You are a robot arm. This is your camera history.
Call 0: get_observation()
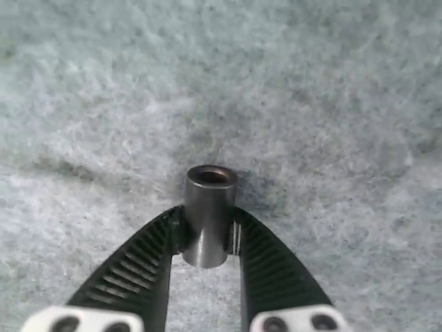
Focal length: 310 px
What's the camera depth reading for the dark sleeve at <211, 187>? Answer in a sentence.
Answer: The distance from the camera to the dark sleeve at <211, 187> comes out to 0.103m.
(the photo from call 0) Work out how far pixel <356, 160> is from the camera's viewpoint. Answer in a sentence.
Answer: In camera coordinates, pixel <356, 160> has a depth of 0.113m.
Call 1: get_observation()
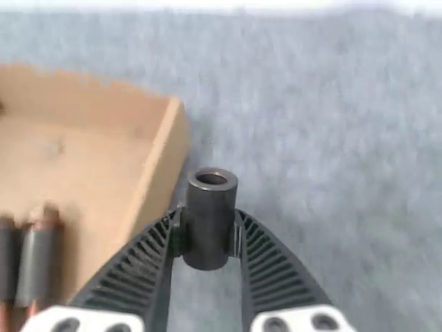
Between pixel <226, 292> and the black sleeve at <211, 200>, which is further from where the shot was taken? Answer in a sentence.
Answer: Of the black sleeve at <211, 200> and pixel <226, 292>, the one with the larger depth is pixel <226, 292>.
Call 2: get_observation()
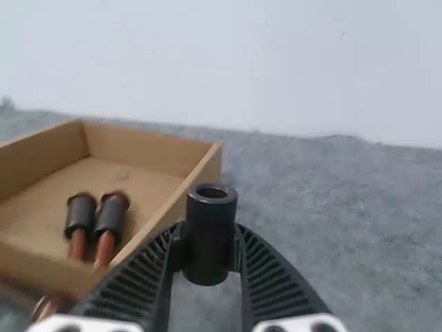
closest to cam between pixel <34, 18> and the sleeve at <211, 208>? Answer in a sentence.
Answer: Between pixel <34, 18> and the sleeve at <211, 208>, the one closer to the camera is the sleeve at <211, 208>.
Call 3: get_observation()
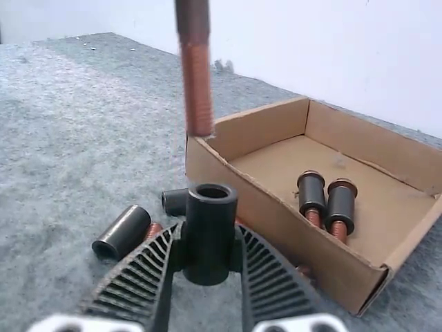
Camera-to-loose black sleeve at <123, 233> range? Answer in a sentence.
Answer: The loose black sleeve at <123, 233> sits 0.179m from the camera.
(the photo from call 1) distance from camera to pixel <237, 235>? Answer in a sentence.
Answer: The distance from the camera to pixel <237, 235> comes out to 0.112m.
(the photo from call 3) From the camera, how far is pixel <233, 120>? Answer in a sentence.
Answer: In camera coordinates, pixel <233, 120> has a depth of 0.257m.
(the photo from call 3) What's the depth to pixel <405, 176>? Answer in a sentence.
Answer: As far as I can tell, pixel <405, 176> is 0.262m from the camera.
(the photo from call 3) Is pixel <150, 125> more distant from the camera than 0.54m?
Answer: Nope.
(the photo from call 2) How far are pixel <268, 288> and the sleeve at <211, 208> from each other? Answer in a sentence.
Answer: The real-world distance between pixel <268, 288> and the sleeve at <211, 208> is approximately 0.030m.
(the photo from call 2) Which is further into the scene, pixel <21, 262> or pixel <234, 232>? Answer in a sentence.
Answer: Between pixel <21, 262> and pixel <234, 232>, the object deeper in the scene is pixel <21, 262>.
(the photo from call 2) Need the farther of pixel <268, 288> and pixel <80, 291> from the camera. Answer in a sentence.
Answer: Of pixel <268, 288> and pixel <80, 291>, the one farther from the camera is pixel <80, 291>.
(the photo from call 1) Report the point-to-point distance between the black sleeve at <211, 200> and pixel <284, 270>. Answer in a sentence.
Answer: The Euclidean distance from the black sleeve at <211, 200> to pixel <284, 270> measures 0.032m.
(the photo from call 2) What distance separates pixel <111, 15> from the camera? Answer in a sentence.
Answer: The range from the camera to pixel <111, 15> is 0.354m.
